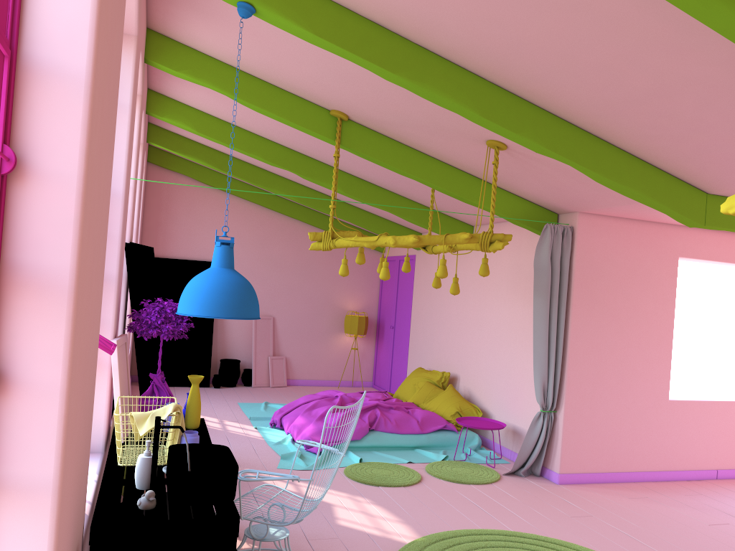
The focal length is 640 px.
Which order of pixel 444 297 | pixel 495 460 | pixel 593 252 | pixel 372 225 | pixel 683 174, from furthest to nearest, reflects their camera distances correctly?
pixel 372 225
pixel 444 297
pixel 495 460
pixel 593 252
pixel 683 174

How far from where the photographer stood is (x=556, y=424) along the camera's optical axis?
22.7 feet

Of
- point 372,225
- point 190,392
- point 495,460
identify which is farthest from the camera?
point 372,225

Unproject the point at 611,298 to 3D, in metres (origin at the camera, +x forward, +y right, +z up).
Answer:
(7.00, 2.69, -0.17)

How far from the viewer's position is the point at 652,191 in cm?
505

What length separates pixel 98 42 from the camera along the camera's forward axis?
1872 mm

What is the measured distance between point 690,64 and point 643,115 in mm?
751

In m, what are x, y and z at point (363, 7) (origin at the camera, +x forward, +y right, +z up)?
(4.14, -0.03, 1.79)

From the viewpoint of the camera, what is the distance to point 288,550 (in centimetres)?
461

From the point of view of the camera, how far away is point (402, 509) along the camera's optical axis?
5663mm

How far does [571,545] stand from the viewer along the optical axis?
196 inches

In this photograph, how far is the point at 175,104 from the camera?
25.3ft

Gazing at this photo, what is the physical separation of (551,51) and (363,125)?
275 cm

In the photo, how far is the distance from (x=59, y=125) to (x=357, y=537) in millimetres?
4067

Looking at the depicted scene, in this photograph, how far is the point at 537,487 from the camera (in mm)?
6652

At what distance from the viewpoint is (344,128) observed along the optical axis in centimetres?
633

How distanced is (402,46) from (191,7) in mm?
1834

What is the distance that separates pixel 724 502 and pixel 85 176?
708cm

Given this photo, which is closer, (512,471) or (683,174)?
(683,174)

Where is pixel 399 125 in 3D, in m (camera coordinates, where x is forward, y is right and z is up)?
(6.04, 0.30, 1.50)

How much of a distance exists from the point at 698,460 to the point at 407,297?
17.3 feet

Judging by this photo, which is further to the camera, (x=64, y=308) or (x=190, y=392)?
(x=190, y=392)

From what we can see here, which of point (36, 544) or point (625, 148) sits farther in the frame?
point (625, 148)
